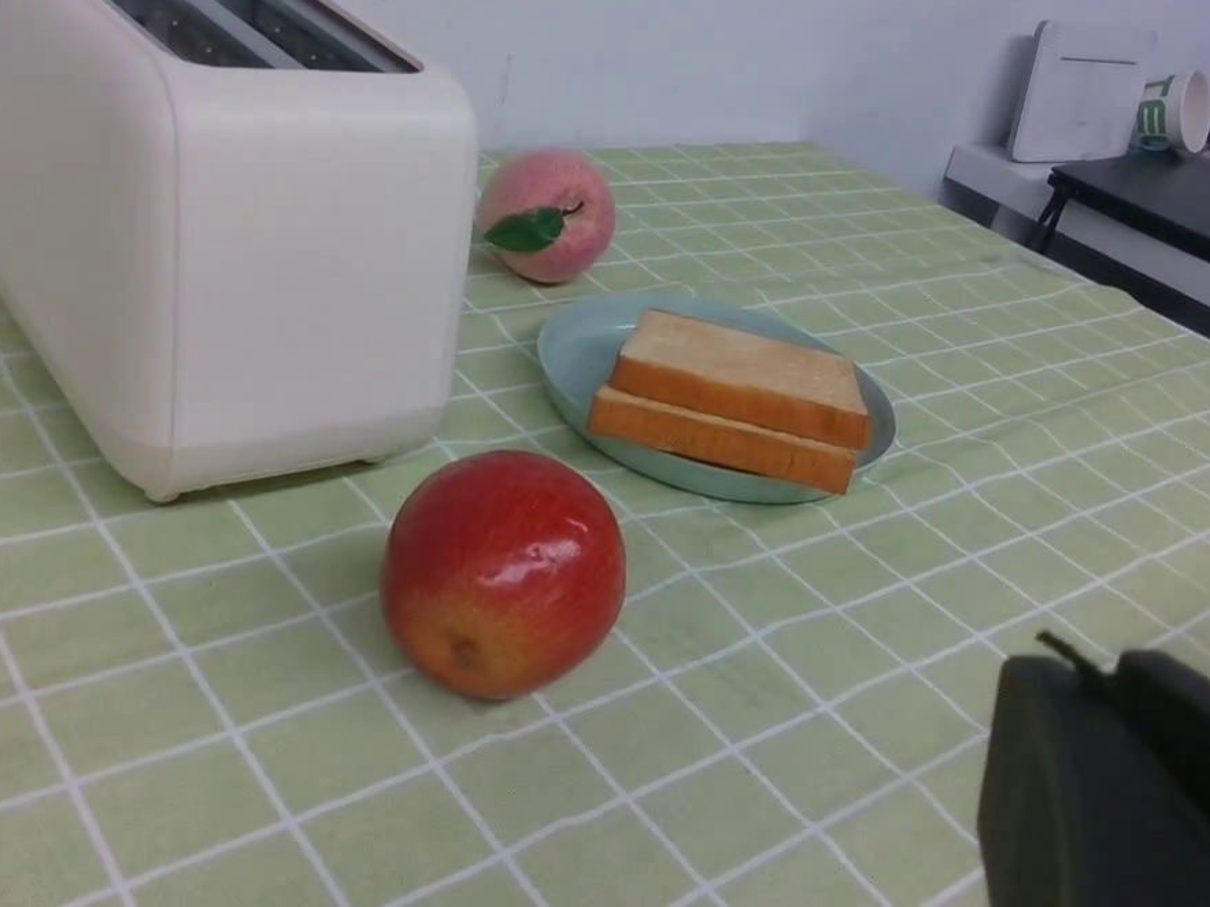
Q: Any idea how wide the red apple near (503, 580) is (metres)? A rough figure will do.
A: That'd be about 0.08 m.
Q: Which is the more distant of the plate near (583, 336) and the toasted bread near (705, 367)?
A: Farther: the plate
